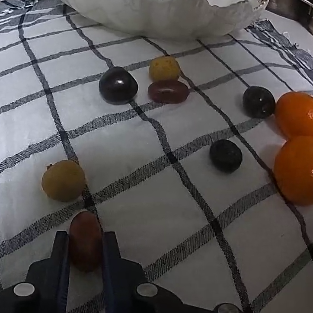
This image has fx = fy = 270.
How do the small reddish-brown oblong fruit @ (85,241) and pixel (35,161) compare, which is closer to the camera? I'd say the small reddish-brown oblong fruit @ (85,241).
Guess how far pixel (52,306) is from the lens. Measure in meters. About 0.062 m.
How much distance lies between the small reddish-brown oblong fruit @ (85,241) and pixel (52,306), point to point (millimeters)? The distance is about 50 mm.
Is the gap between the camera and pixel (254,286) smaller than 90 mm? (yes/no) No
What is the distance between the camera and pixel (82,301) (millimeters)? I'd estimate 106 mm.
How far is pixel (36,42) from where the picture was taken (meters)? I'd estimate 0.247 m.
